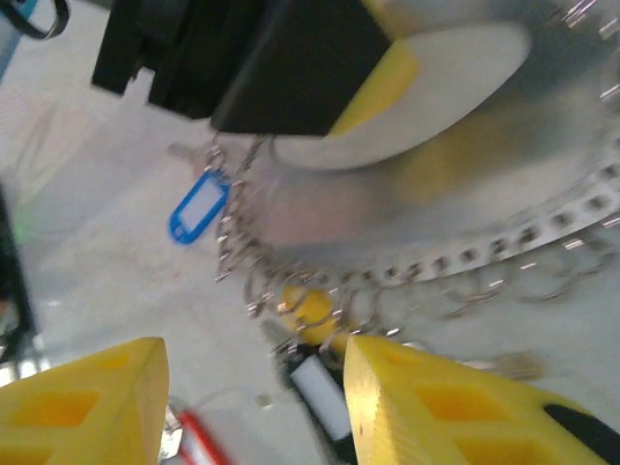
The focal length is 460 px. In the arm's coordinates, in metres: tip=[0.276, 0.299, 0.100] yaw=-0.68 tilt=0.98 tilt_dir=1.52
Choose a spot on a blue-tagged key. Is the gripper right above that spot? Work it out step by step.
Blue-tagged key: at (198, 208)
Going straight down, the gripper lands at: (430, 341)
Offset right in the picture ~ -0.122 m
Offset up in the picture ~ 0.068 m
Picture right, in the arm's axes = (cos(yaw), sin(yaw)) = (cos(-0.68), sin(-0.68)) = (0.778, -0.629)
Picture up, in the arm's axes = (-sin(yaw), cos(yaw)) = (0.629, 0.778)
Move = offset right * picture right + offset up * picture up = -0.122 * (0.778, -0.629) + 0.068 * (0.629, 0.778) = (-0.052, 0.130) m
New position = tip + move = (0.276, 0.299) + (-0.052, 0.130) = (0.224, 0.429) m
Distance to move = sqrt((-0.052)**2 + 0.130**2) = 0.140 m
Lined up (within 0.02 m)? 0.140 >= 0.02, so no
